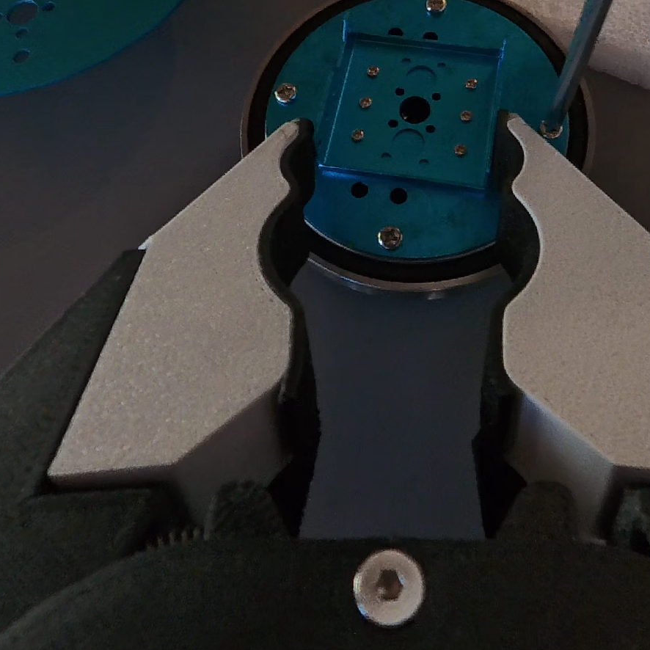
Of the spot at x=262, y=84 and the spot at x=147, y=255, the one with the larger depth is the spot at x=262, y=84.
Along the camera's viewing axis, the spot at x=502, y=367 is 7.5 cm out.
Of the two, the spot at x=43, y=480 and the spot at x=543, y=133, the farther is the spot at x=543, y=133.
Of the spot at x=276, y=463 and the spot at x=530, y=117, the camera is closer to the spot at x=276, y=463.
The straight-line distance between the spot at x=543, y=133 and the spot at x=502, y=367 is 9.1 cm.
